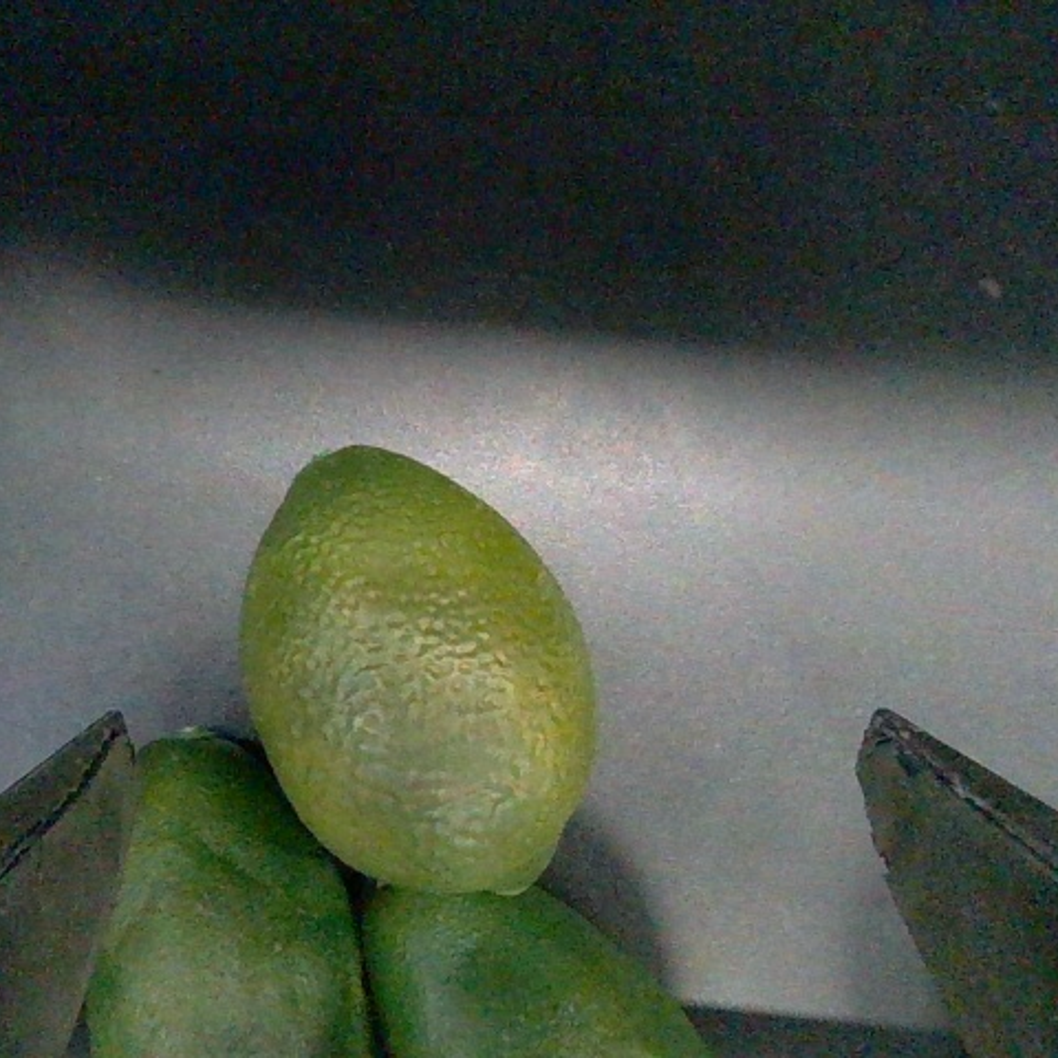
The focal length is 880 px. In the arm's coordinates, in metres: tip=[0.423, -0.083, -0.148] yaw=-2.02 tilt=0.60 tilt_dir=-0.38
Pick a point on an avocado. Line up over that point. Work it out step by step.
Avocado: pixel (417, 664)
Where the gripper would land: (466, 700)
Gap right in the picture: about -0.008 m
Gap up in the picture: about 0.005 m
Picture right, in the arm's axes = (cos(yaw), sin(yaw)) = (cos(-2.02), sin(-2.02)) = (-0.434, -0.901)
Picture up, in the arm's axes = (-sin(yaw), cos(yaw)) = (0.901, -0.434)
Move = gap right * picture right + gap up * picture up = -0.008 * (-0.434, -0.901) + 0.005 * (0.901, -0.434) = (0.008, 0.005) m
Target = tip + move = (0.423, -0.083) + (0.008, 0.005) = (0.431, -0.078) m
Length of the move = sqrt(0.008^2 + 0.005^2) = 0.009 m
Lined up before the move (within 0.02 m)? 0.009 < 0.02, so yes
